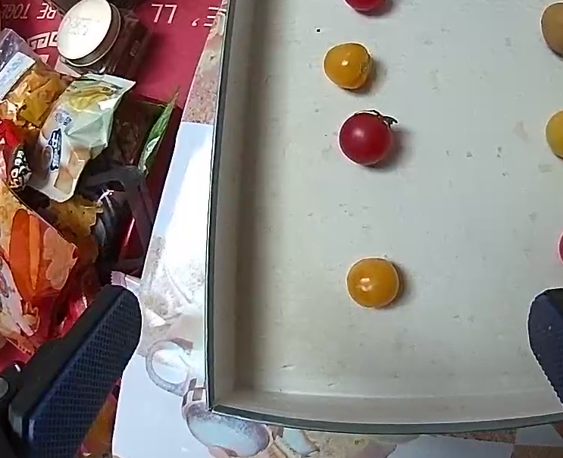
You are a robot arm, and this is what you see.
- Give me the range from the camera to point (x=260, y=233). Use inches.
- 8.7 in
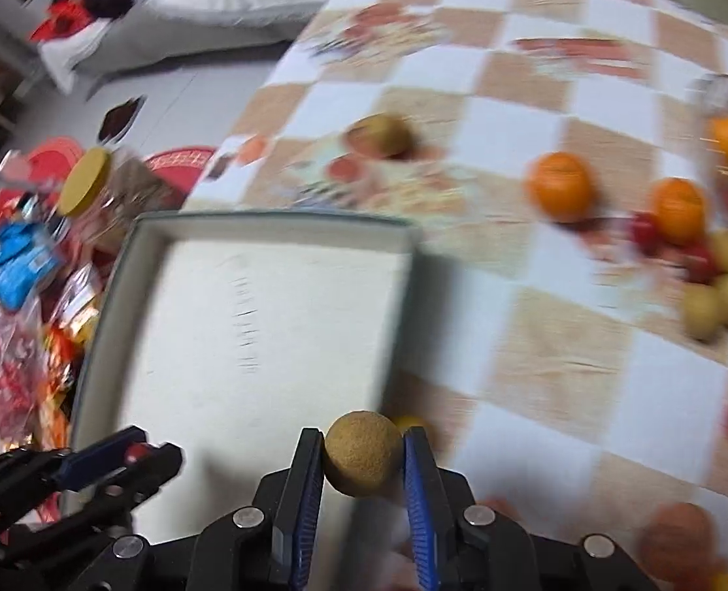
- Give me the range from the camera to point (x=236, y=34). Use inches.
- 42.2 in
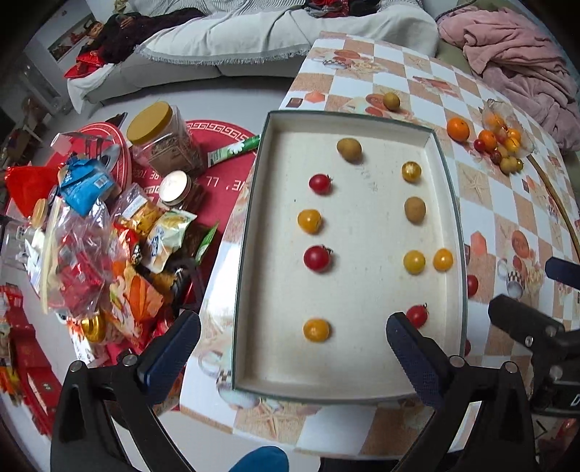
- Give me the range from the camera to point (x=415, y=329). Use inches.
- 3.4 in
